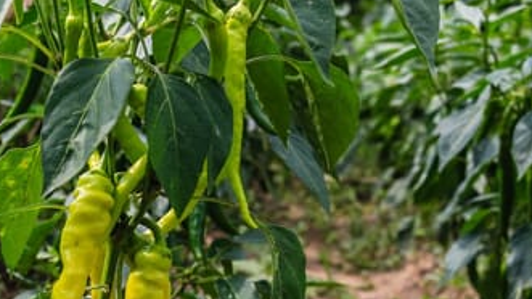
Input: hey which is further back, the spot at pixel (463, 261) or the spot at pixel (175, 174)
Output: spot at pixel (463, 261)
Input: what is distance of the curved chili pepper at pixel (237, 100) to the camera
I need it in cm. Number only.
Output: 82.8
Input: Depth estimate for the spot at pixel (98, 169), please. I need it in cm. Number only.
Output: 85.2
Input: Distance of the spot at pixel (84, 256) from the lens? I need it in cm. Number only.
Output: 83.2
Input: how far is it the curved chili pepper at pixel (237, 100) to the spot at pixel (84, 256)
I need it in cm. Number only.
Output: 11.9
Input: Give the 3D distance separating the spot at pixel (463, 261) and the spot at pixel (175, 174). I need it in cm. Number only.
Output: 80.7
